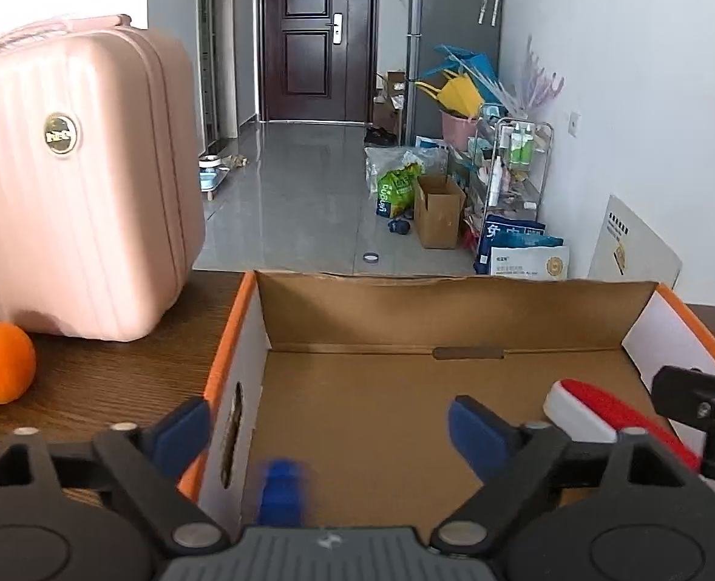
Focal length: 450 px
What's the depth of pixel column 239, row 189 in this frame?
273.8 centimetres
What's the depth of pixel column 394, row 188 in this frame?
231.1 centimetres
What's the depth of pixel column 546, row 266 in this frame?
149.5 centimetres
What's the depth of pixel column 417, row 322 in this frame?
32.3 centimetres
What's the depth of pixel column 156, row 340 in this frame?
33.4 centimetres
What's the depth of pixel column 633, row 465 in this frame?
8.3 centimetres
